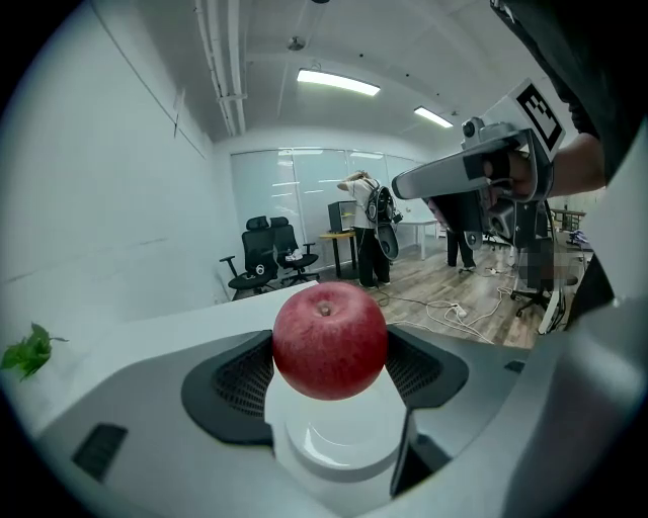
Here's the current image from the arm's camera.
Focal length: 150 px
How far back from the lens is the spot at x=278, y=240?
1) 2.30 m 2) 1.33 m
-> 1
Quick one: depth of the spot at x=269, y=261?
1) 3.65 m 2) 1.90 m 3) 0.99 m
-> 2
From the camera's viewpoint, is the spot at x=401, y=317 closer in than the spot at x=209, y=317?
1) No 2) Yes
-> 1
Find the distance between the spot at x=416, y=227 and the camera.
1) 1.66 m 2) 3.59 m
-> 2
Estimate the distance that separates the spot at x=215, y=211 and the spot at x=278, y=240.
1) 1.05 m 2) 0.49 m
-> 1
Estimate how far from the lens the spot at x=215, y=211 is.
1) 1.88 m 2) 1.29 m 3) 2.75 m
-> 1
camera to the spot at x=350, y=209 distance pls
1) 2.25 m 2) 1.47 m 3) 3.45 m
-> 1
